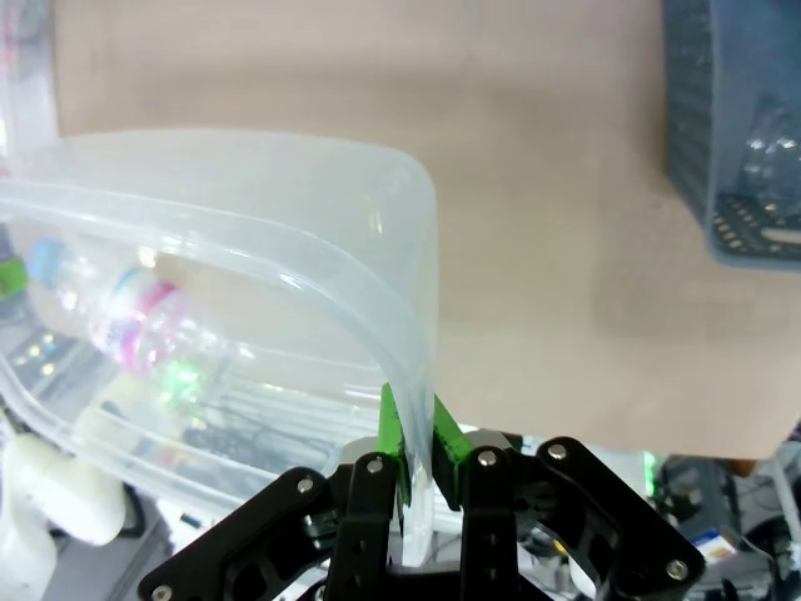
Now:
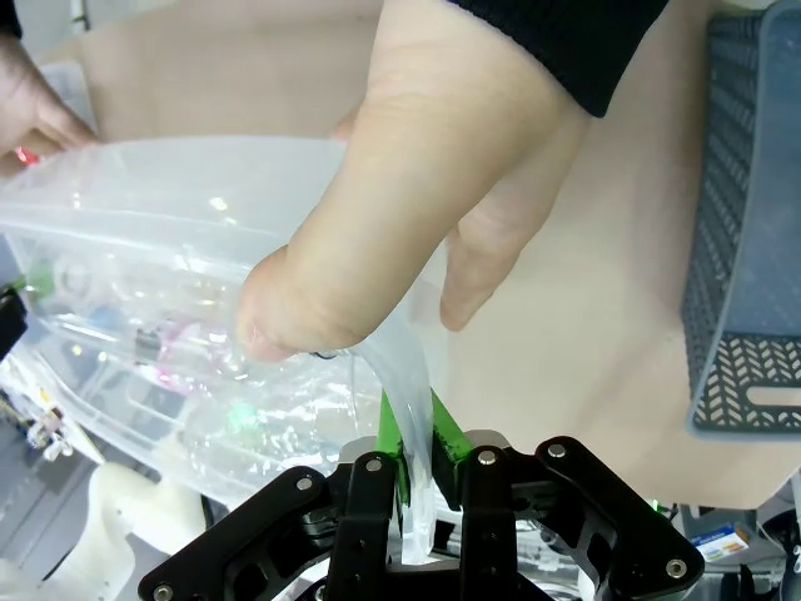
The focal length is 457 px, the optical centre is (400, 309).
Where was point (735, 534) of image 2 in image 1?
[721, 537]
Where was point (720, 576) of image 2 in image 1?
[701, 595]
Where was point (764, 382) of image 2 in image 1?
[774, 225]
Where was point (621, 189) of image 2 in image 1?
[581, 24]
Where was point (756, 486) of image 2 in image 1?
[769, 422]
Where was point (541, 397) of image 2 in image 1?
[515, 301]
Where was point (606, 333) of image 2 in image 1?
[585, 201]
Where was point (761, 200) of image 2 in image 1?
[726, 38]
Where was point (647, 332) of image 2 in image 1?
[631, 197]
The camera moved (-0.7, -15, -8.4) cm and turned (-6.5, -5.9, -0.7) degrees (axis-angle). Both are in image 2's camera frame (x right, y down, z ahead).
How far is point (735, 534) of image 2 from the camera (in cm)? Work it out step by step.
Same point in image 1: (721, 537)
Lens distortion: too large to triangulate
Estimated depth ≈ 119.9 cm
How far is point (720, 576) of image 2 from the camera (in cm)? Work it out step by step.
Same point in image 1: (701, 595)
Lens distortion: too large to triangulate
Estimated depth ≈ 191.8 cm
